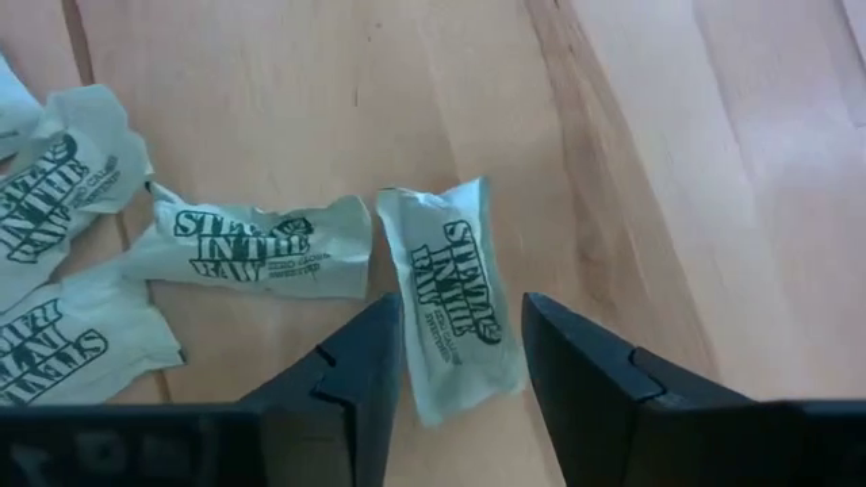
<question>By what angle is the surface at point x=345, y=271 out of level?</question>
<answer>30°</answer>
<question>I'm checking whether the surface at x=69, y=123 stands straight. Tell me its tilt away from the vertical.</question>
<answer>79°</answer>
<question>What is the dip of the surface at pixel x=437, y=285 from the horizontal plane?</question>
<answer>14°</answer>
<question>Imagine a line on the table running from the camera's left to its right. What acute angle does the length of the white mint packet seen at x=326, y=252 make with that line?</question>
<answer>3°</answer>
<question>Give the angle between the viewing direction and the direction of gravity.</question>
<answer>10°</answer>
